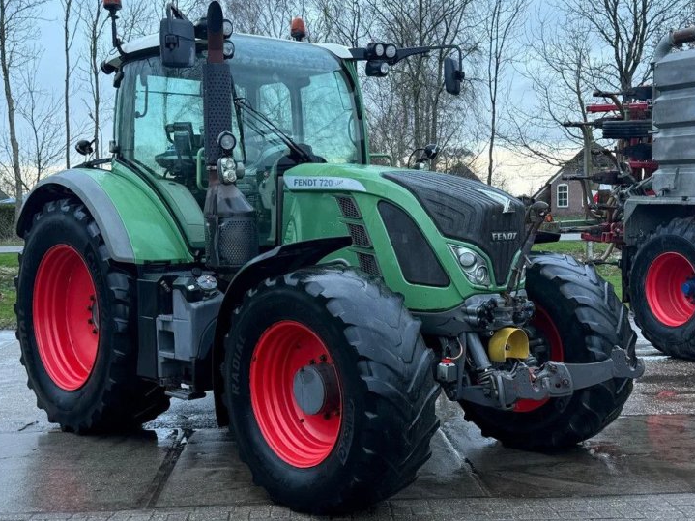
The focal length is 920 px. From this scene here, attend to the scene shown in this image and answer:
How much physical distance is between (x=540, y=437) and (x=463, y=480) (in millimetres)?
701

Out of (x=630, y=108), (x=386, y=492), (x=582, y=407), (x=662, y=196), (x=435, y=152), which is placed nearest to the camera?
(x=386, y=492)

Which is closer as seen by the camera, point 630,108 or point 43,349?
point 43,349

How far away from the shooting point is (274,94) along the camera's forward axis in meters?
5.72

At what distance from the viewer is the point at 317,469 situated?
14.2 feet

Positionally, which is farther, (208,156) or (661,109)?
(661,109)

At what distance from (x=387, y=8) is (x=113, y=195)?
1315 centimetres

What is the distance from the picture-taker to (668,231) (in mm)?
8873

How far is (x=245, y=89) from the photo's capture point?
5602 mm

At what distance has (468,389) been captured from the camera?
4.48 meters

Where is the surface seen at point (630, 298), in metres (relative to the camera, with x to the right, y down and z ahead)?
(2.91, 0.39, 9.46)

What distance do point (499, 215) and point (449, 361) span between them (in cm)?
85

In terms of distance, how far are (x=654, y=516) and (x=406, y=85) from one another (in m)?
13.6

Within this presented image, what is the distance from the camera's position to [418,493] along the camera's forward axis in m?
4.71

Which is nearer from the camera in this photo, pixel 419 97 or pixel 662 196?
pixel 662 196

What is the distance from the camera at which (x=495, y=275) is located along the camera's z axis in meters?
4.74

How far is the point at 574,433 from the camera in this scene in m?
5.24

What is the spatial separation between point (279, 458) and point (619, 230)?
23.1ft

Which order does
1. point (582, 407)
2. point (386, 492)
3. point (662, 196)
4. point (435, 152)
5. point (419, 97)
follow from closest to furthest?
point (386, 492) → point (582, 407) → point (435, 152) → point (662, 196) → point (419, 97)

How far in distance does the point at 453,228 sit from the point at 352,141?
156 centimetres

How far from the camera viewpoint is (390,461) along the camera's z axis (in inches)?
160

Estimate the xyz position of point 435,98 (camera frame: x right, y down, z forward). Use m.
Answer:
(1.61, -2.97, 16.84)

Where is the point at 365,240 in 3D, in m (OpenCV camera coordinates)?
(0.10, -0.11, 4.87)
